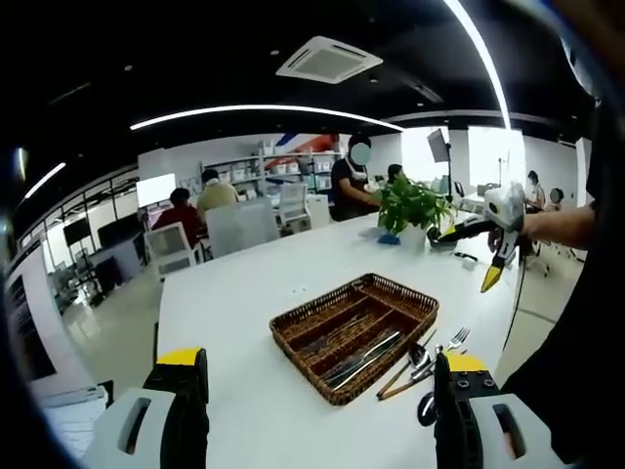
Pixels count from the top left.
Q: how far behind the spot at (159, 204), depth-wise, is the spot at (193, 177)? A rough figure will do. Answer in a sentence.
A: Taking the spot at (159, 204) as the reference, the spot at (193, 177) is farther away by 6 feet.
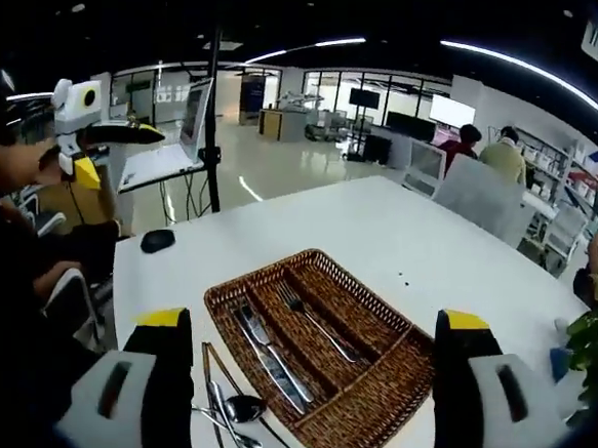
Q: how far behind the spot at (184, 299), depth-wise, is the spot at (358, 140)? A rough figure will do. Answer in a sentence.
A: Taking the spot at (184, 299) as the reference, the spot at (358, 140) is farther away by 13 feet.
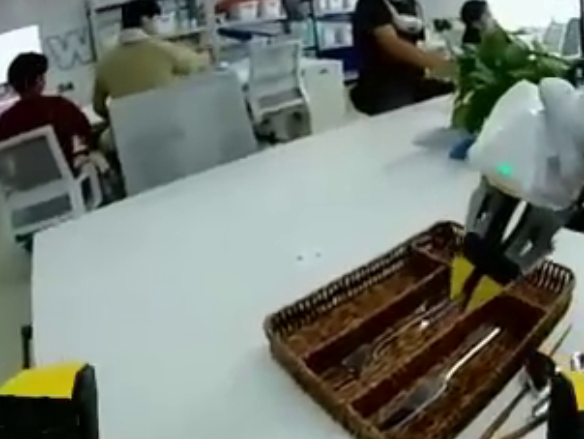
Q: how far behind the spot at (186, 275), depth-wise, is the spot at (550, 4)? A rough figure will do. Answer in a sentence.
A: Taking the spot at (186, 275) as the reference, the spot at (550, 4) is farther away by 10 feet.
